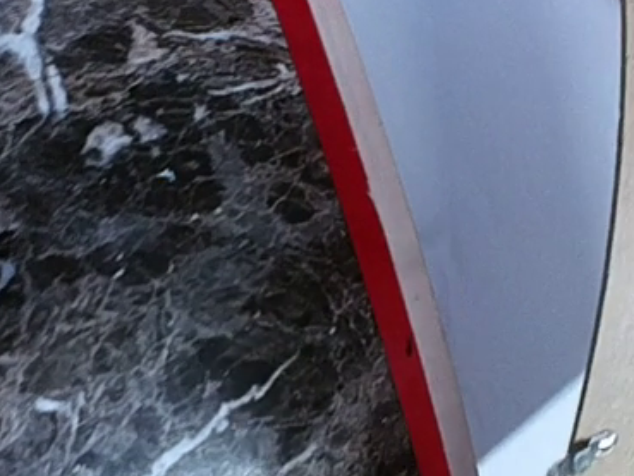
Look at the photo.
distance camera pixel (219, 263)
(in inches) 7.6 inches
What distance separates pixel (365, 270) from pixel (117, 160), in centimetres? 10.2 centimetres
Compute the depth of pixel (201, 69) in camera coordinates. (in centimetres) 19.6 centimetres
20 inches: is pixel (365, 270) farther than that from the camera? no
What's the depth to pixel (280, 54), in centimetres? 21.6 centimetres
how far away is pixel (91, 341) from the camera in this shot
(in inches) 6.5 inches
